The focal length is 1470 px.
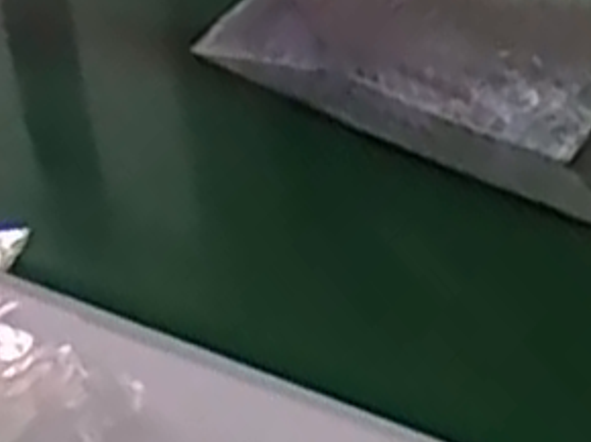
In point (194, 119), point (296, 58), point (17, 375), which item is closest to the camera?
point (17, 375)

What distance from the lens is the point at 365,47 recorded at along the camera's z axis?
0.644m

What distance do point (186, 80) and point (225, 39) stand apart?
0.322 metres

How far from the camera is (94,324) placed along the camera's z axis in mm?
545

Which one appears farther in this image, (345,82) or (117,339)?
(345,82)

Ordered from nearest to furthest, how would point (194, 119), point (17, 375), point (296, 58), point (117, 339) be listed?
1. point (17, 375)
2. point (117, 339)
3. point (296, 58)
4. point (194, 119)

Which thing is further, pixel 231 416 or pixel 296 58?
pixel 296 58

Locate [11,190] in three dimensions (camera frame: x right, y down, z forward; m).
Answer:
(-0.211, -0.022, 1.084)

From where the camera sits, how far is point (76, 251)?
41.43 inches

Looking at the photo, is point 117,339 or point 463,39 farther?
point 463,39

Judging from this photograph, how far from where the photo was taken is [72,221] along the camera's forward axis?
106.2 cm

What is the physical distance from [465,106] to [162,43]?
467 mm

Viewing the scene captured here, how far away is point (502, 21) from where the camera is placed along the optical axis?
59.0cm

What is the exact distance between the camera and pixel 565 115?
0.567m

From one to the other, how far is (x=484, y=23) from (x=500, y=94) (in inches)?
1.26

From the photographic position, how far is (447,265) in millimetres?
703

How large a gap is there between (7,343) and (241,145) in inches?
18.76

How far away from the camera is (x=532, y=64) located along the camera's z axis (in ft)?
1.894

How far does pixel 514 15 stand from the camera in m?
0.587

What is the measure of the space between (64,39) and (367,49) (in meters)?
0.491

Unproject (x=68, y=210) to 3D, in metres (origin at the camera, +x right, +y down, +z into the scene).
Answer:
(-0.165, -0.007, 1.062)

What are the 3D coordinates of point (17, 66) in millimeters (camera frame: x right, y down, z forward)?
(-210, -117, 1097)

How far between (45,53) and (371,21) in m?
0.500
